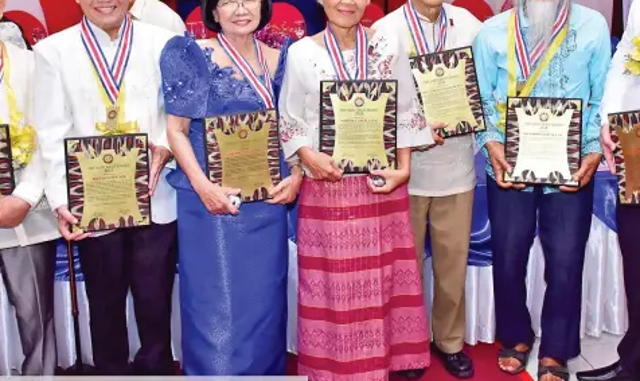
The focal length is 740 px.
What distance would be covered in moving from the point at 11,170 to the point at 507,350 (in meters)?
2.04

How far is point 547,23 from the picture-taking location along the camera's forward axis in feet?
8.57

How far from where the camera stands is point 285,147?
97.9 inches

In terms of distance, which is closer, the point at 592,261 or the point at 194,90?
the point at 194,90

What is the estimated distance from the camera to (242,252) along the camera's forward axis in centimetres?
254

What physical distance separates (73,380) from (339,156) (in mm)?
1469

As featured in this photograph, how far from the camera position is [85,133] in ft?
7.92

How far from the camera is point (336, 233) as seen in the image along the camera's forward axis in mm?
2506

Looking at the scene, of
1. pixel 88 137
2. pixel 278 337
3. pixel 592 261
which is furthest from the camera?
pixel 592 261

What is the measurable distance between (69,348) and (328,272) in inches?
50.7

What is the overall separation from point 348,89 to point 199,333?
39.9 inches

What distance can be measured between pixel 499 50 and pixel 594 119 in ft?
1.39

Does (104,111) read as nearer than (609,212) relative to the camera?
Yes

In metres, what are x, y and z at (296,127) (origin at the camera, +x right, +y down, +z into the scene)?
(-0.08, -0.21, 2.45)

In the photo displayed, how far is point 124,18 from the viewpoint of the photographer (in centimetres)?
245

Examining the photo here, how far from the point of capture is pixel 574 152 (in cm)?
259

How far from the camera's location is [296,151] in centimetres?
246

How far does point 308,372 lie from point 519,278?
36.5 inches

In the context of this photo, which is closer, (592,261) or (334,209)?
(334,209)

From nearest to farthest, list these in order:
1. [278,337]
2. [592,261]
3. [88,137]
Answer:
[88,137] < [278,337] < [592,261]

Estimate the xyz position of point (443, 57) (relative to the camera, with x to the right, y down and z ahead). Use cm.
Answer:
(44, -48, 265)

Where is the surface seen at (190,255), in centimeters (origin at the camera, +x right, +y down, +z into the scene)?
(-45, 22, 258)

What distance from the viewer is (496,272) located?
297cm
